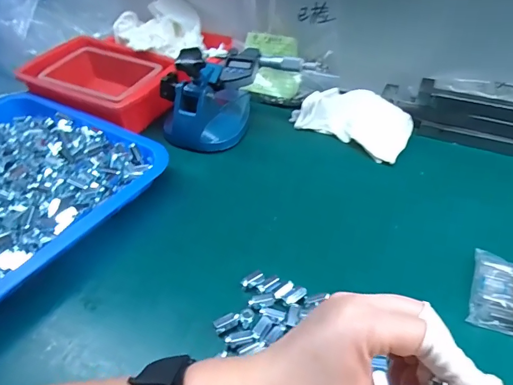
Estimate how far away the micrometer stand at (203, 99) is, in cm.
53.1
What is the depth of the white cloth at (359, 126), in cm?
54.7
